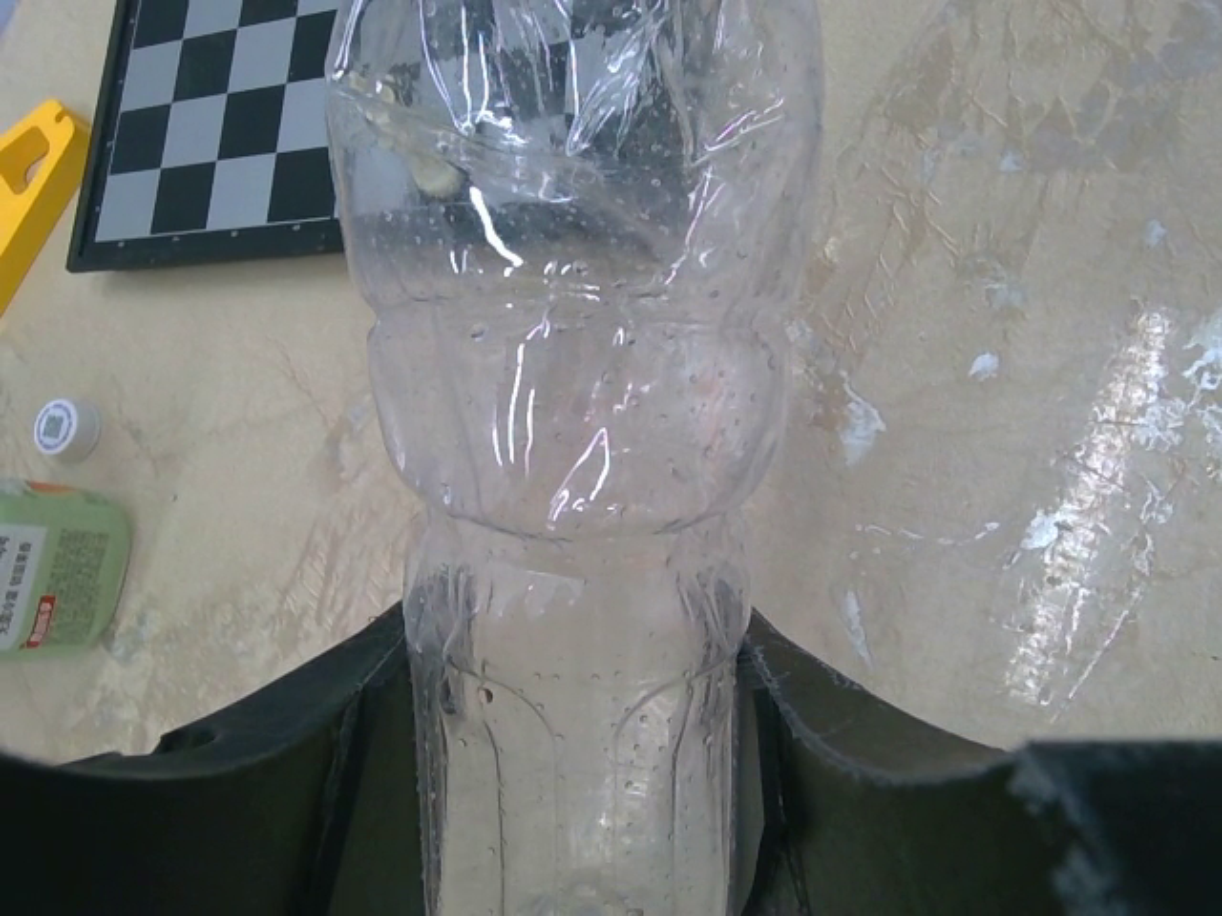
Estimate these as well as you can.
The real-world width of the white cap is close to 3.2 centimetres.
The segment joining the chessboard seen at (210, 166) and the white cap seen at (69, 424) has a length of 14.6 centimetres.
